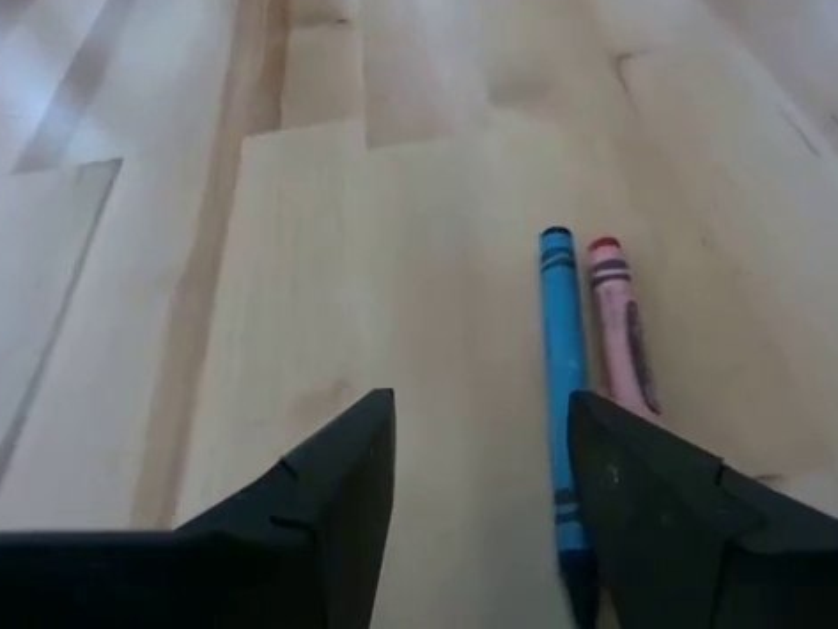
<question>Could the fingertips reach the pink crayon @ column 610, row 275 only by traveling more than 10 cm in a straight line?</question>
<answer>no</answer>
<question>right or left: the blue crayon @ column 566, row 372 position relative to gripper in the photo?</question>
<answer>right</answer>
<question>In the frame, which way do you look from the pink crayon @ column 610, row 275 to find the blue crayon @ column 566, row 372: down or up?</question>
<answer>down</answer>
